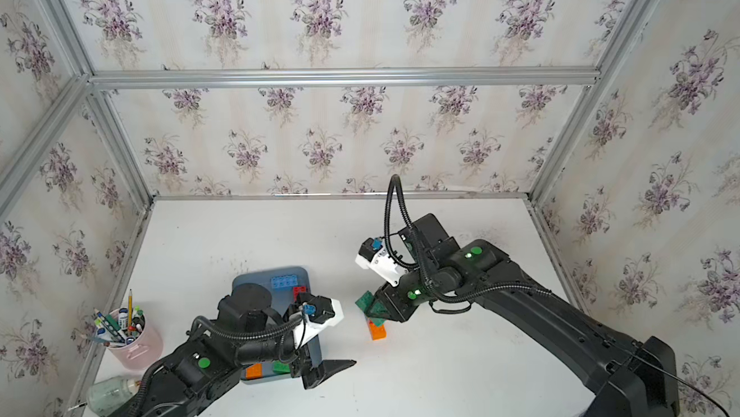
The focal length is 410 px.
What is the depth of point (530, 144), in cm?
114.9
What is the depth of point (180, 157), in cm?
117.5
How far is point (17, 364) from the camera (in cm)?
76.6
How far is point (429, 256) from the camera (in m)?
0.628
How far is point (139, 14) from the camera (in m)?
0.881
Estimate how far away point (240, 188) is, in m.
1.246
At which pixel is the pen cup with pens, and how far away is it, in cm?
(131, 339), 82.1 cm
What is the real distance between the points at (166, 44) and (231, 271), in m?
0.558
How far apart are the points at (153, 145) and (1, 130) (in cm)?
42.1
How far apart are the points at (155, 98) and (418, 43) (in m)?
0.658
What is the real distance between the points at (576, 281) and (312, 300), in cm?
81.4
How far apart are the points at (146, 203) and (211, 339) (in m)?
0.822
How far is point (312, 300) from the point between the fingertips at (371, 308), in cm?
16.4
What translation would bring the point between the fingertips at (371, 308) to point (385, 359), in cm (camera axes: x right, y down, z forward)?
4.6, 14.0, 13.2
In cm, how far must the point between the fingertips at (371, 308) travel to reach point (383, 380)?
20.1
